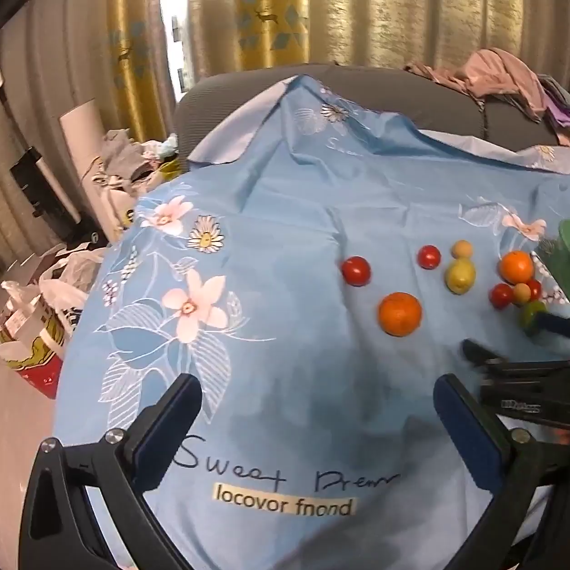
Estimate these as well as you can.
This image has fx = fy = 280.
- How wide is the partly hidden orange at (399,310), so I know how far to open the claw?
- 4.1 centimeters.
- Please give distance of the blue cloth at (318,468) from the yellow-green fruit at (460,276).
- 23.5 centimeters.
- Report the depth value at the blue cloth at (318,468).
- 17.6 centimeters.
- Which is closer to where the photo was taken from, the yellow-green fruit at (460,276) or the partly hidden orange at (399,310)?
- The partly hidden orange.
